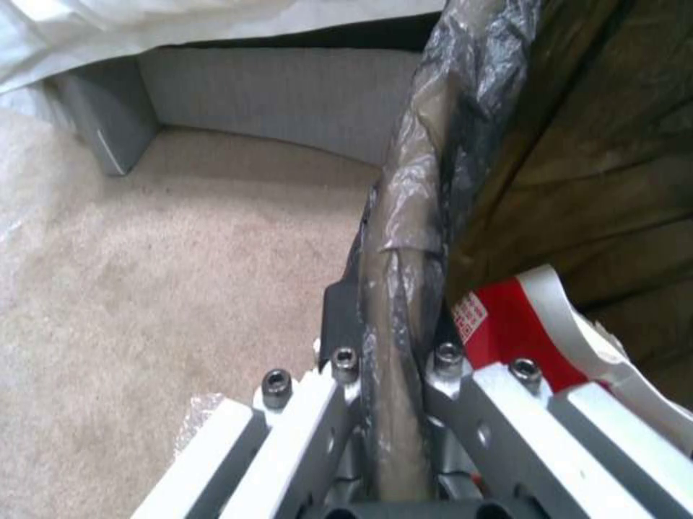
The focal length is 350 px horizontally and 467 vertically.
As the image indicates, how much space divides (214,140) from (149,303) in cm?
33.9

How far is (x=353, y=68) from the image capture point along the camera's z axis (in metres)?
0.571

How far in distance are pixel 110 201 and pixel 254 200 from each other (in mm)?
300

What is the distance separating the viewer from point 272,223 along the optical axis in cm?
61.4

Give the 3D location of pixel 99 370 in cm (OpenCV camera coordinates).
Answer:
(-34.8, 11.3, 49.1)

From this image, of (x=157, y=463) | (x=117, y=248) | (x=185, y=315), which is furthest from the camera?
(x=117, y=248)

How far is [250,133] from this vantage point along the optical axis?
2.489ft

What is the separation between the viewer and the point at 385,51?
0.530 m

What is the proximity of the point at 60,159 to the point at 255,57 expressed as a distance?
51.9cm

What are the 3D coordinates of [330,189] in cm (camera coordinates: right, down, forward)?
(-2.9, -10.1, 65.1)

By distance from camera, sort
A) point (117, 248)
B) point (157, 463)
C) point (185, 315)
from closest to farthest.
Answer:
point (157, 463), point (185, 315), point (117, 248)

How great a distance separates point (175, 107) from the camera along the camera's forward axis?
2.542 ft

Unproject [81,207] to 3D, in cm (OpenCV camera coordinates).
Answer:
(-52.5, -8.3, 69.1)

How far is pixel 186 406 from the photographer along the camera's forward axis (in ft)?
1.470

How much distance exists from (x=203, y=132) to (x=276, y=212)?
0.296 meters

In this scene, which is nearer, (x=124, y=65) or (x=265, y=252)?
(x=265, y=252)

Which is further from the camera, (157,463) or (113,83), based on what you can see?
(113,83)

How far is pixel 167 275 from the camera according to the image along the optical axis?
57.2cm

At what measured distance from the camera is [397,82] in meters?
0.553

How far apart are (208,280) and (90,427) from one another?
8.20 inches

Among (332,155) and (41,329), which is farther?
(332,155)

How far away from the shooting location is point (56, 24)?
51.5cm

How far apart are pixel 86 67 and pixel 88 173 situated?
7.77 inches
